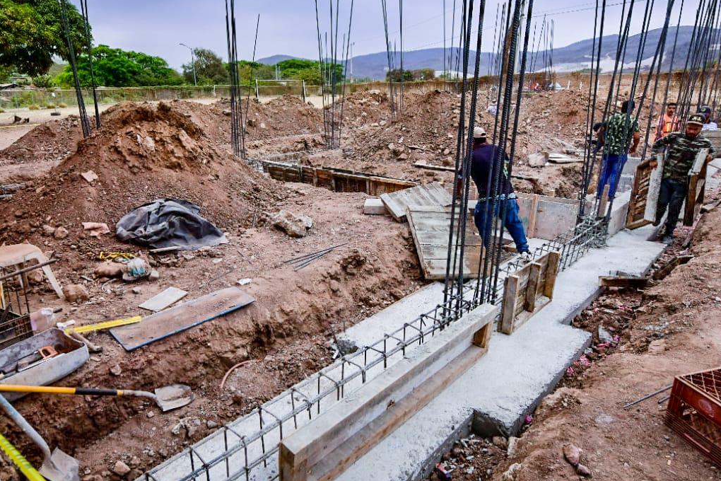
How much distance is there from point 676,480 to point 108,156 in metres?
8.47

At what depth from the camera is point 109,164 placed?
7595 mm

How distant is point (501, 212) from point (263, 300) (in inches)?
109

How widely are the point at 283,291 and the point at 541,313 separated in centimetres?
293

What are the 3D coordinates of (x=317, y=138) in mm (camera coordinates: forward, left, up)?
(18410, 1810, 4130)

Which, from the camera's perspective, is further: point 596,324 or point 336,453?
point 596,324

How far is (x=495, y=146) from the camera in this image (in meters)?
3.95

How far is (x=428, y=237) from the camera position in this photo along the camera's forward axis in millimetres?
6938

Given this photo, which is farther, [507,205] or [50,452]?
[507,205]

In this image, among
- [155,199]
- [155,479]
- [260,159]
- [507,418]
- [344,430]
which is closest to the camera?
[155,479]

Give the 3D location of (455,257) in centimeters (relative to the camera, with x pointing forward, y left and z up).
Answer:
(568, -117, -21)

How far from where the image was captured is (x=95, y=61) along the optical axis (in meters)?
35.2

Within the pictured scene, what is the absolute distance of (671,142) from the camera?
23.5ft

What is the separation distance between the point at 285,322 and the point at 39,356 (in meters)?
2.37

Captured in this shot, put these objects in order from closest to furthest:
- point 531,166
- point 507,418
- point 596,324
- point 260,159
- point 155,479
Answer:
point 155,479 → point 507,418 → point 596,324 → point 531,166 → point 260,159

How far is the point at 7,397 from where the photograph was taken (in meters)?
3.47

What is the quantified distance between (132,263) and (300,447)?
4.10 metres

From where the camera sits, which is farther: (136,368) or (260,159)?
(260,159)

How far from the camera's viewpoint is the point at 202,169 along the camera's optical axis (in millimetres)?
8543

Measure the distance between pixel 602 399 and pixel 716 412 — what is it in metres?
0.81

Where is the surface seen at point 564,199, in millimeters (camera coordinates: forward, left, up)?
(7515, -3280, 658)

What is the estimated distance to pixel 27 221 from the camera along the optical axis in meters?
6.63

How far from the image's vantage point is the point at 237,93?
12.4 m
